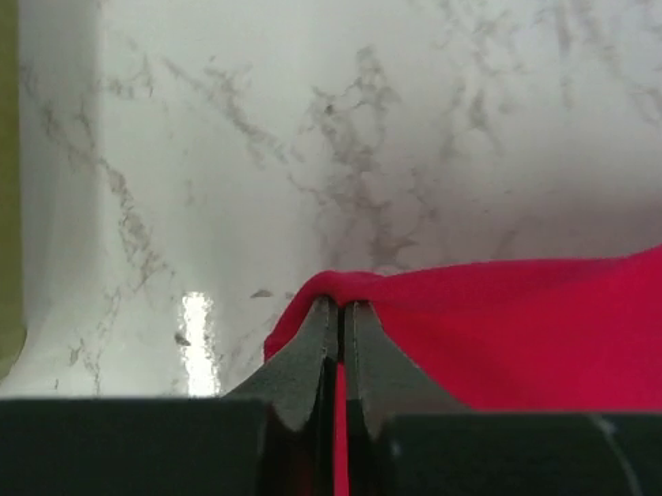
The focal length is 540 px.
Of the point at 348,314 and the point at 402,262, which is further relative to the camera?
the point at 402,262

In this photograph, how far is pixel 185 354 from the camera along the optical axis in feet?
1.217

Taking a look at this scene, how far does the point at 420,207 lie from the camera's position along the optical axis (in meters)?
0.387

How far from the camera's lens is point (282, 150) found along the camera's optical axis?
1.245 feet

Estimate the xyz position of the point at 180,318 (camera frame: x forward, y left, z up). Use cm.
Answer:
(37.1, 10.3, -4.8)

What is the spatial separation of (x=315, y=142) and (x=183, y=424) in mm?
359

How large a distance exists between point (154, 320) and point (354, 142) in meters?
0.187

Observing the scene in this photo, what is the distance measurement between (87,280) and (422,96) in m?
0.269

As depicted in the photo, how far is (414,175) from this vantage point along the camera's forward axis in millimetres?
387

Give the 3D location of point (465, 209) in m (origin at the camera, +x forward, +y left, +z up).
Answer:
(0.390, -0.099, 0.029)

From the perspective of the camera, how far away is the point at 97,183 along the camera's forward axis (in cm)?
36.8

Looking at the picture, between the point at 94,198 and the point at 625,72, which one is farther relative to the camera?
the point at 625,72

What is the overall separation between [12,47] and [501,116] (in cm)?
33.3

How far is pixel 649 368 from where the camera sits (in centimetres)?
28.1

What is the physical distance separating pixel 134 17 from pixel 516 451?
41.0 centimetres

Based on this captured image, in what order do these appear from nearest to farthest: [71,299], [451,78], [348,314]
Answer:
1. [348,314]
2. [71,299]
3. [451,78]

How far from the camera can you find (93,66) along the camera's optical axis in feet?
1.211

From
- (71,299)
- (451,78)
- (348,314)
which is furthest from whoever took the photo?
(451,78)

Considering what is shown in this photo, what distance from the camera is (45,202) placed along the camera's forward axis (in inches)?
14.37

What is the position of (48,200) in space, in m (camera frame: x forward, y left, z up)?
(0.365, 0.192, 0.032)

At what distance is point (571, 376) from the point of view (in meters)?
0.273

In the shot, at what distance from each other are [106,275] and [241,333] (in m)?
0.099
